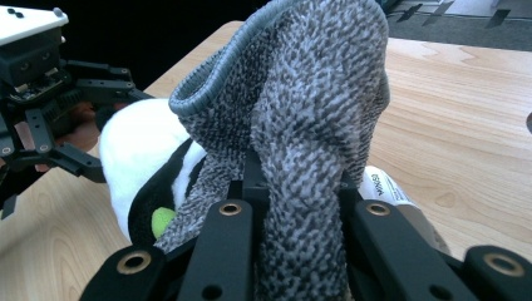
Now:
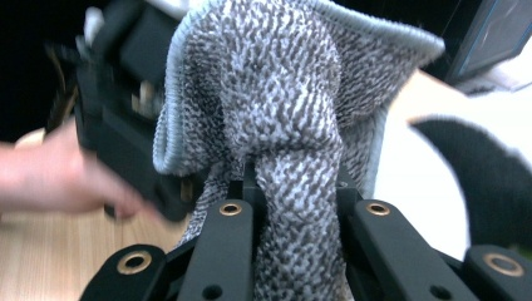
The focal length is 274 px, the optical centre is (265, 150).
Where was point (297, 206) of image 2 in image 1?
moved
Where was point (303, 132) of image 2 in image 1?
moved
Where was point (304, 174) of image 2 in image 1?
moved
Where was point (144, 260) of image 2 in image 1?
on the gripper
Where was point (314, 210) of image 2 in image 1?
moved
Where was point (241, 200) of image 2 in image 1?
on the gripper
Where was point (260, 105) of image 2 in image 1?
moved
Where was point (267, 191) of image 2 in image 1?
moved
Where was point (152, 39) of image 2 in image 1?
out of view
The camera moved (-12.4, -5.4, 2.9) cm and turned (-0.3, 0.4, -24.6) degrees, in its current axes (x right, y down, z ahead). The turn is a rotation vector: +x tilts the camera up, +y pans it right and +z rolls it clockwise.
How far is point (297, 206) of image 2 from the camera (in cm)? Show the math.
Match in image 1: it moved, so can't triangulate
Estimated depth ≈ 6.8 cm
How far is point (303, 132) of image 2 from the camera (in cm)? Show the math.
Match in image 1: it moved, so can't triangulate
Estimated depth ≈ 6.9 cm
